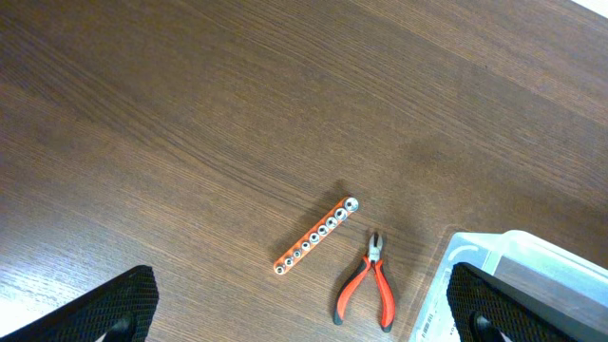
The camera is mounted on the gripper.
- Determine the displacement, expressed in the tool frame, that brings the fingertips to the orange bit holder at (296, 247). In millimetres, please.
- Left: 9 mm; down: 161 mm; forward: 208 mm
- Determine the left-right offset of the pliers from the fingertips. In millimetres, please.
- Right: 79 mm
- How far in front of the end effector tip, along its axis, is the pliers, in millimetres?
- About 206 mm
